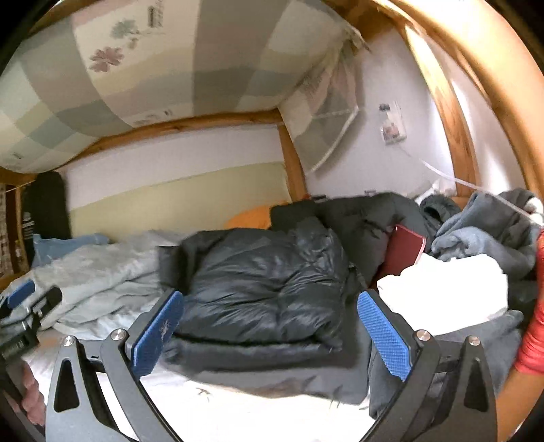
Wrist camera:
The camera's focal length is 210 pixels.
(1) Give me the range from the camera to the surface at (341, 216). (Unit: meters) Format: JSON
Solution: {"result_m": 0.598}
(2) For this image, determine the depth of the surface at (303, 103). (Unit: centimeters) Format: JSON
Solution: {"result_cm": 90.7}
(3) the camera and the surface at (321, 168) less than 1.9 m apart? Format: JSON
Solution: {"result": true}
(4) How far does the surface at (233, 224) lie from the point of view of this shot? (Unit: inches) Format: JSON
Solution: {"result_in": 42.3}
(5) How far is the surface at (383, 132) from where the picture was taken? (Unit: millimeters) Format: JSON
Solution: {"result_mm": 621}
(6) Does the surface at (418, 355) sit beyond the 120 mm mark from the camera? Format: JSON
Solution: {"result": false}
